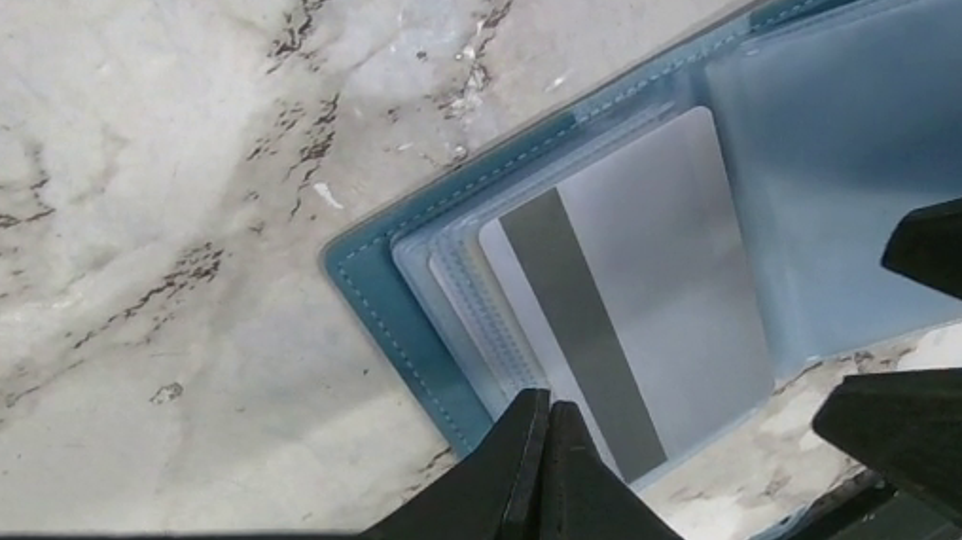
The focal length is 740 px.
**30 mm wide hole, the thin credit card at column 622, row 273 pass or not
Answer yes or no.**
No

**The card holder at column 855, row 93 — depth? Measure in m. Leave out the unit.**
0.158

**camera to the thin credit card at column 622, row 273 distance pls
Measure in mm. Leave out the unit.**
160

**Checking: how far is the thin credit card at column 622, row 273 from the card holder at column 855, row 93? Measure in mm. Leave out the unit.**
63

